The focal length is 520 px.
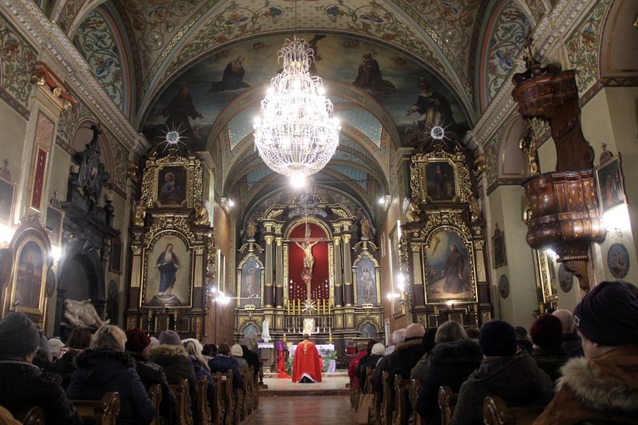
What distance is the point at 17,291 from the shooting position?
759 cm

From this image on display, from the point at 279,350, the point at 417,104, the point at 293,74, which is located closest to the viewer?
the point at 293,74

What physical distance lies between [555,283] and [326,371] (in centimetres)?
976

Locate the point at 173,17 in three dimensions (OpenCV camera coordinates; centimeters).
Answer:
(-348, -466, 1238)

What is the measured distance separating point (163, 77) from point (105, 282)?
5531 mm

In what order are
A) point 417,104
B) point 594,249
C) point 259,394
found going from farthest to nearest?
point 417,104 → point 259,394 → point 594,249

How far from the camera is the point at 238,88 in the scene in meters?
14.8

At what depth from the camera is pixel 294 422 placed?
752 centimetres

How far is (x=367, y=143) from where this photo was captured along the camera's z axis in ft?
60.2

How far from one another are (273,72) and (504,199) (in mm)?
7171

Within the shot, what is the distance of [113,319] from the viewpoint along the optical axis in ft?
41.0

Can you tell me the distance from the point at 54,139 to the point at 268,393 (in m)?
7.02

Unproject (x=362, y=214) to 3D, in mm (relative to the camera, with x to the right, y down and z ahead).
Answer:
(2039, 98, 24391)

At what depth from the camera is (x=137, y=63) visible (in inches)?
516

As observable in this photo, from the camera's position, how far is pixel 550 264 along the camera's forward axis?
11008mm

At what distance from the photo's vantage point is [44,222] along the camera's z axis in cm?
872

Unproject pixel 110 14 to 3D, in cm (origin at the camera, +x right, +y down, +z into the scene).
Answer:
(-472, -448, 1173)

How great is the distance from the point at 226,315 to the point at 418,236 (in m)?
8.78

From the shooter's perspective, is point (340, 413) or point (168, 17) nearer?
point (340, 413)

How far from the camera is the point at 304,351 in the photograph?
1421 cm

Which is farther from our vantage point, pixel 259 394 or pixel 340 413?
pixel 259 394

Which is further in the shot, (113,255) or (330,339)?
(330,339)

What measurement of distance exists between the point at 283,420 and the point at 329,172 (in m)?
16.3
